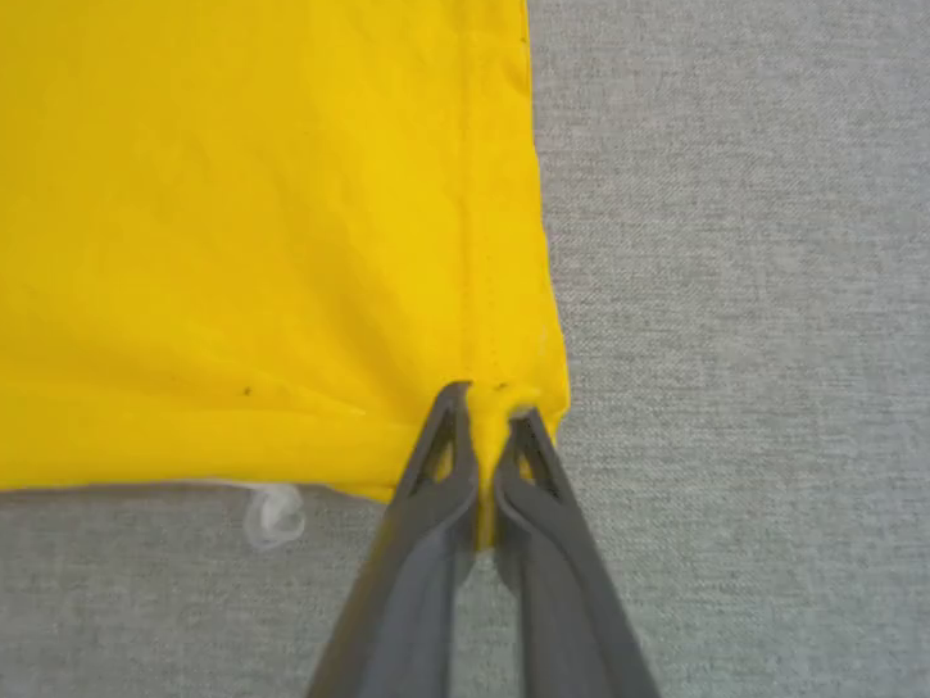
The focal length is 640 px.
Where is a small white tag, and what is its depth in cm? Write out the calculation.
Position in the image: (273, 516)
Endpoints: (268, 485), (268, 549)
Apparent size = 549 - 485 = 64 px
Actual size ~ 1.3 cm
Depth = focal length * actual size / apparent size = 640 * 1.3 / 64 = 13.0 cm
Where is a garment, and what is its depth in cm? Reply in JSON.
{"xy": [150, 203], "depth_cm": 14.6}
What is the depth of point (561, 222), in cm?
14.5
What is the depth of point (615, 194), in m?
0.147
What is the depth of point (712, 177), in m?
0.149
